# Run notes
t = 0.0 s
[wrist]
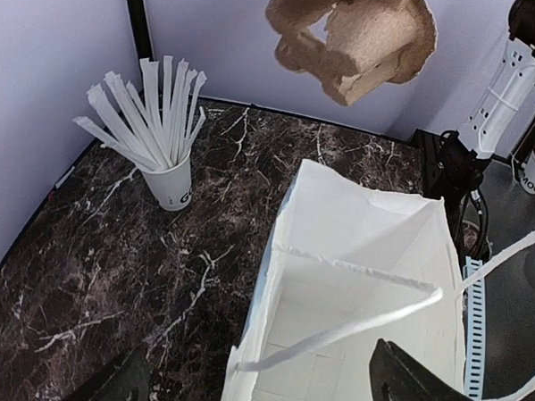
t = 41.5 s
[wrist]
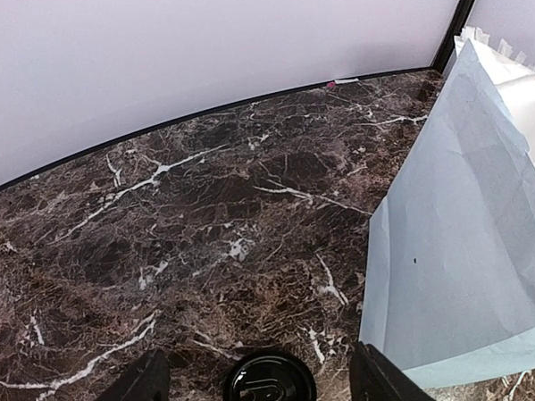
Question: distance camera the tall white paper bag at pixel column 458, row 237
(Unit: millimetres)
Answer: 168 millimeters.

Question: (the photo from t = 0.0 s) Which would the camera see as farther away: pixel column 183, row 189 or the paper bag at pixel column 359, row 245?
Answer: Pixel column 183, row 189.

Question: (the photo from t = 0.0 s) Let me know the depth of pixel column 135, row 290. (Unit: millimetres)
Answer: 413 millimeters.

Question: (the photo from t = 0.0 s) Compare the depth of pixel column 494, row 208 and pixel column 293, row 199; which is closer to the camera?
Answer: Pixel column 293, row 199.

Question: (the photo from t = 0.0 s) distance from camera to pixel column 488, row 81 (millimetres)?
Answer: 531 millimeters.

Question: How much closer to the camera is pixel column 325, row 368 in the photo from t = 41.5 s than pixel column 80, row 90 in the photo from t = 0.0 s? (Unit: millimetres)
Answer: 269 millimeters.

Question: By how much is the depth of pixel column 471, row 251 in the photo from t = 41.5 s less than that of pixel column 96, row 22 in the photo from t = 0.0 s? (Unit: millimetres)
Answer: 378 millimeters.

